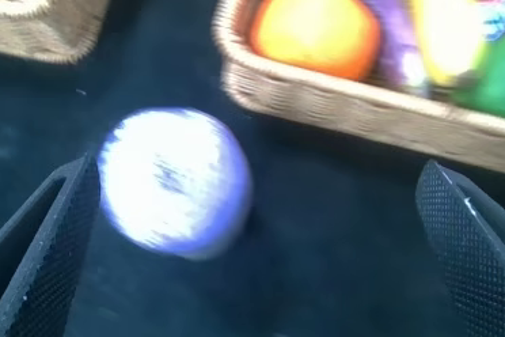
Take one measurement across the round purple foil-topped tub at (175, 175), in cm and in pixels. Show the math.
True size ≈ 6.5 cm
Edge pixels: (175, 109), (175, 254)
Size in pixels = 254 − 109 = 145 px
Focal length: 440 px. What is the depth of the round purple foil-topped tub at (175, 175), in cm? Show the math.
Depth = focal length × true size / size in pixels = 440 × 6.5 / 145 = 19.7 cm
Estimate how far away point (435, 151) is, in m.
0.294
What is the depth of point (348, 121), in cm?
28.7
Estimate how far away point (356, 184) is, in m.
0.298
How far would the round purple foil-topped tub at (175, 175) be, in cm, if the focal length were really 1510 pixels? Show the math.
Depth = focal length × true size / size in pixels = 1510 × 6.5 / 145 = 67.7 cm
